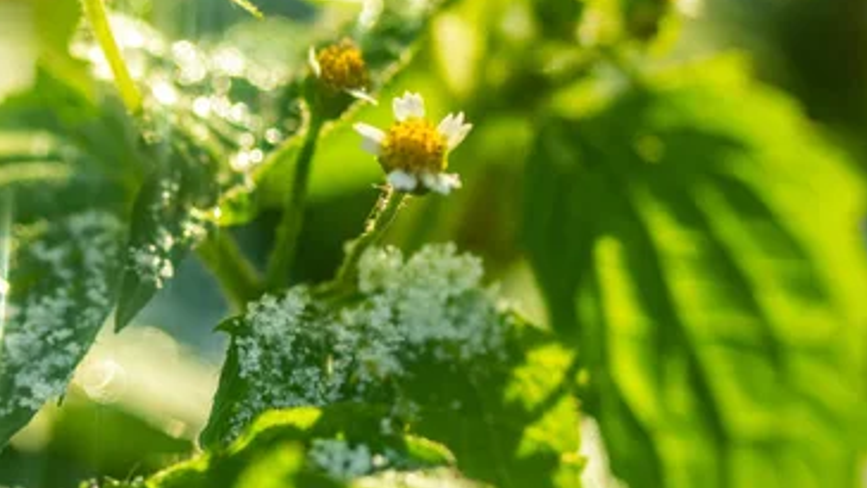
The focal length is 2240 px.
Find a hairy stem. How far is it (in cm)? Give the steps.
Location: (294, 208)
Edge pixels: (272, 289), (315, 113)
Size in the image = √((315 - 272)² + (289 - 113)²) = 181 px
Actual size ≈ 1.1 cm
Distance from the camera = focal length × actual size / size in the image = 2240 × 1.1 / 181 = 13.6 cm
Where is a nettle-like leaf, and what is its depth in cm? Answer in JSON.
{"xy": [720, 343], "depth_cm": 16.0}
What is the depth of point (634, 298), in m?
0.158
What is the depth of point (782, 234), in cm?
16.5
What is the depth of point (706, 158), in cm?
16.5
